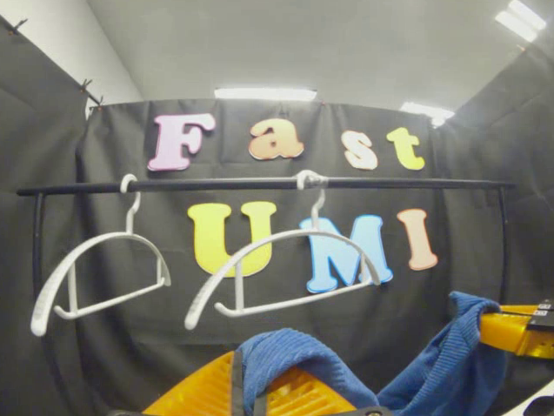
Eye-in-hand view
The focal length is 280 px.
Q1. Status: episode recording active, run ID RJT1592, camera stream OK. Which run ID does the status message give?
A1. RJT1592

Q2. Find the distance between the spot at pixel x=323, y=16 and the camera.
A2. 168 cm

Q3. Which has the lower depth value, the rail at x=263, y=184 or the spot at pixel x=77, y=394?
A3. the rail at x=263, y=184

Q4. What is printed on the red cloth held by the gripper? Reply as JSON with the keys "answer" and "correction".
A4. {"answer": null, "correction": "The cloth is blue, not red, and no print is visible on it."}

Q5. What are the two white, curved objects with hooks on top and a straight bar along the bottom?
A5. They are clothes hangers.

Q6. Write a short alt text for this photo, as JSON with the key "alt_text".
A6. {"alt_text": "Two white hangers on a black bar in front of a dark backdrop with colourful letters, with blue fabric and yellow gripper parts in the foreground."}

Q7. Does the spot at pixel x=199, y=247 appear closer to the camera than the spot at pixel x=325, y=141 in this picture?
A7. yes

